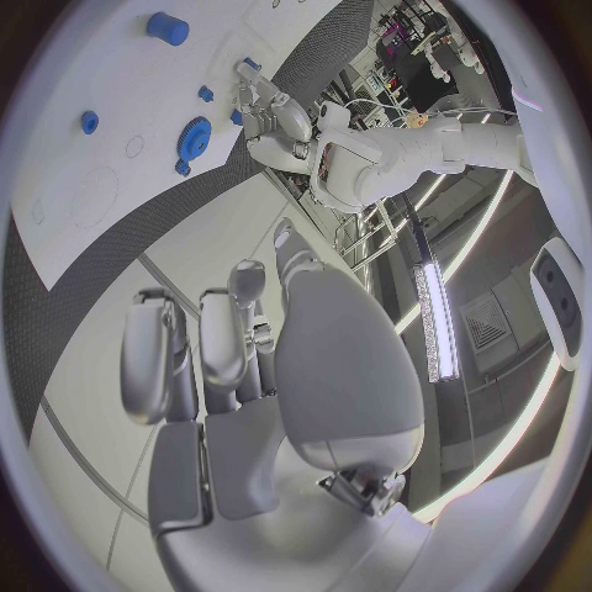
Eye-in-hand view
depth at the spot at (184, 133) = 7 inches
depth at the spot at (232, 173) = 18 inches
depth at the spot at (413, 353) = 77 inches
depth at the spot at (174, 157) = 7 inches
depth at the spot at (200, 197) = 16 inches
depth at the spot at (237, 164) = 17 inches
